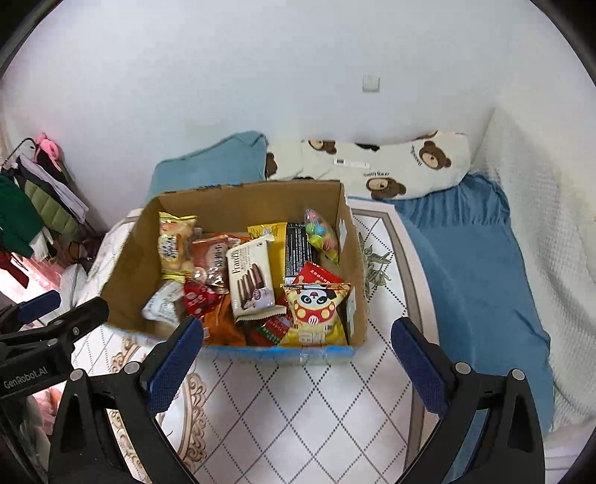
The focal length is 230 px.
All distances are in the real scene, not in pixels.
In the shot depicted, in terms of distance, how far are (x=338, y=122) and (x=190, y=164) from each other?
2.533 ft

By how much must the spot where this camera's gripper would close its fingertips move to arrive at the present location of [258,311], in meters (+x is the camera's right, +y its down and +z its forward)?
(-0.050, 0.040, 0.148)

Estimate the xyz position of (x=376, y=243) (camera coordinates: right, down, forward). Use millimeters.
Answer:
(138, -11, 394)

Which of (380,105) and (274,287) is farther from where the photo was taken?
(380,105)

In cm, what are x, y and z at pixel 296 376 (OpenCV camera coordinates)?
(-0.2, 16.8, 27.5)

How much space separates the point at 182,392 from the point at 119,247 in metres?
0.368

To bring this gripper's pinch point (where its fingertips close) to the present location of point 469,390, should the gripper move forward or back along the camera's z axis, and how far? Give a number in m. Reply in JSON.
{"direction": "back", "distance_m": 0.078}

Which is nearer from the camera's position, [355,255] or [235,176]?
[355,255]

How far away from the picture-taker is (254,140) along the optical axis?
1.009 m

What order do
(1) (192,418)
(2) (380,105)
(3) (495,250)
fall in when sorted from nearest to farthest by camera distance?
(1) (192,418), (3) (495,250), (2) (380,105)

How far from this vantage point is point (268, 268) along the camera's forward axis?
29.5 cm

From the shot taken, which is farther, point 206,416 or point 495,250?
point 495,250

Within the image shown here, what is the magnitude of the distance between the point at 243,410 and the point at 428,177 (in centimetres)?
102.8

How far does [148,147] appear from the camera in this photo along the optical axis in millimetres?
1029

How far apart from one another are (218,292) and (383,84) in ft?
3.427

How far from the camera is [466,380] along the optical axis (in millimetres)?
56

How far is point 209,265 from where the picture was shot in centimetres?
32.9

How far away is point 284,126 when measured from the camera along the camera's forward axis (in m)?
0.999

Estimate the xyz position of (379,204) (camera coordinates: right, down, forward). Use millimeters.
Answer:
(176, -99, 477)

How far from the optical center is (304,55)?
705mm

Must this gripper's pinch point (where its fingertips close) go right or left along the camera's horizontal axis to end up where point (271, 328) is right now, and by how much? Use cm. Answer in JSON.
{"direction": "left", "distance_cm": 3.6}

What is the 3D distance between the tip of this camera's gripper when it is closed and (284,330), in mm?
175

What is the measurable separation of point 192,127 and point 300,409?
4.036 ft

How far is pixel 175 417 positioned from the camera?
0.244 meters

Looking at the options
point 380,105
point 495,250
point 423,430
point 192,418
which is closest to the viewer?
point 423,430

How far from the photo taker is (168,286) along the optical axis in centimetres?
32.0

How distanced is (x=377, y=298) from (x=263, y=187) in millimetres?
243
